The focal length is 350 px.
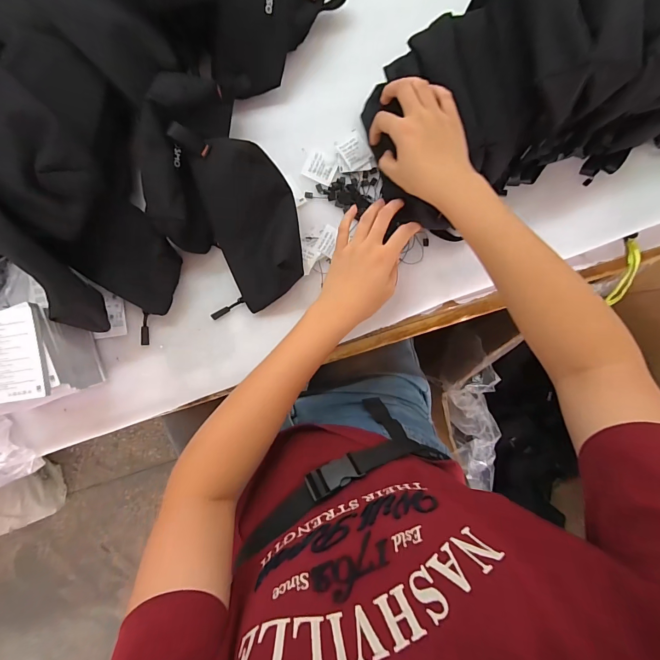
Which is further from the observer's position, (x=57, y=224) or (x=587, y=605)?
(x=57, y=224)

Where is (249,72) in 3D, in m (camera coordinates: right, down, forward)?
(-0.093, -0.299, 0.401)

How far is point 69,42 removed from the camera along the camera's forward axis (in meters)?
0.344

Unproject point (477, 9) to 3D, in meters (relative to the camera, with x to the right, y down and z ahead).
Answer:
(0.169, -0.367, 0.396)

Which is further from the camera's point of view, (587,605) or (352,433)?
(352,433)

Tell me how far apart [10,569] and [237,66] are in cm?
164.8

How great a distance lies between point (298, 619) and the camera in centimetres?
21.3

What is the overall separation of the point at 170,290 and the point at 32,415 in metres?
0.230

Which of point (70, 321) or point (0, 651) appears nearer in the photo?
point (70, 321)

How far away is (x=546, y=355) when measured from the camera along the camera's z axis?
1.057 ft

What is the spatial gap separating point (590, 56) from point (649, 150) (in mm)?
237

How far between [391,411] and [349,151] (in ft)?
1.132

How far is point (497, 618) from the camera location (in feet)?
0.626

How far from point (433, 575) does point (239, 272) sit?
0.350 m

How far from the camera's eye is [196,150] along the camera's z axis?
379 mm

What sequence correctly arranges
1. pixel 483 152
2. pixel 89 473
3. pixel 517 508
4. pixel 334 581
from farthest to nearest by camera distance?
pixel 89 473 > pixel 483 152 > pixel 517 508 > pixel 334 581

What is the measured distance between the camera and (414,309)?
46.5cm

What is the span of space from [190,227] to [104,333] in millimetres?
172

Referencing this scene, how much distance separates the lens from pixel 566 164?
0.458m

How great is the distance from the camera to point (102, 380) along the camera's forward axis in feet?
1.375

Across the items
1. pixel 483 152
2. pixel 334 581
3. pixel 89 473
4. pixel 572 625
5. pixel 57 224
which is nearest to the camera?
pixel 572 625

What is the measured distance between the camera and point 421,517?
0.254 meters

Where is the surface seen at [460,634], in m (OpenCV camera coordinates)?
(0.073, 0.171, 0.194)
